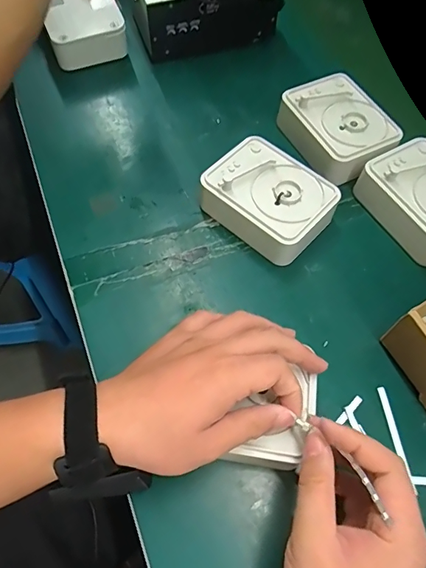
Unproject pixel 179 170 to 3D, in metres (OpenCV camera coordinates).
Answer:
(-0.039, -0.131, 0.509)

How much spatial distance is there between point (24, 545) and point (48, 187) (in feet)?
1.21

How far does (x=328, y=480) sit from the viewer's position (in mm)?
295

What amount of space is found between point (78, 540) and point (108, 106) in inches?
19.55

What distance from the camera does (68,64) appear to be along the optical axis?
0.58 meters

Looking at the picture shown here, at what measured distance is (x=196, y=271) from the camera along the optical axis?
456mm

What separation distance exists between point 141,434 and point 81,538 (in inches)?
8.48

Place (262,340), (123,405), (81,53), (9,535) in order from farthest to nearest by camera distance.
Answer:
1. (81,53)
2. (9,535)
3. (262,340)
4. (123,405)

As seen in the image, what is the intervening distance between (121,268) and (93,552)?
0.27 meters

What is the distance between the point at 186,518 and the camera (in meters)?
0.35

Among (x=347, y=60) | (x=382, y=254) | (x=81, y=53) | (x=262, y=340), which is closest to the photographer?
(x=262, y=340)

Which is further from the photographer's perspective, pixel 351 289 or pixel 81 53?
pixel 81 53

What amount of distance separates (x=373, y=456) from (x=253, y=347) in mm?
106

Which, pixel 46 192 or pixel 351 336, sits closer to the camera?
pixel 351 336

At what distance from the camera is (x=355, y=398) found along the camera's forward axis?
0.40 m

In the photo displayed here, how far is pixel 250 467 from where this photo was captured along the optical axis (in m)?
0.37

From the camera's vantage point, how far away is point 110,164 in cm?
52.1

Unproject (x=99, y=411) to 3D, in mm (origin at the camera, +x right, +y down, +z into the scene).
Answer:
(-74, 83, 286)

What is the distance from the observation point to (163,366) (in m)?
0.31

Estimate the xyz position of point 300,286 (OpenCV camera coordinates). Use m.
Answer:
(0.090, 0.003, 0.454)

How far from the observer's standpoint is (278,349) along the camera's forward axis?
0.33 m

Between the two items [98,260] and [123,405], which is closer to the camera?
[123,405]

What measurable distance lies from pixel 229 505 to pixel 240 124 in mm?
428
